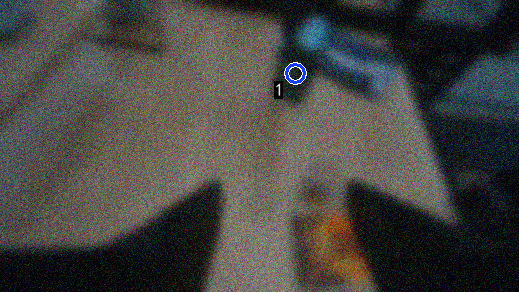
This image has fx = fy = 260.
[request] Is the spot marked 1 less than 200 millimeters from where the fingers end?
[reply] No.
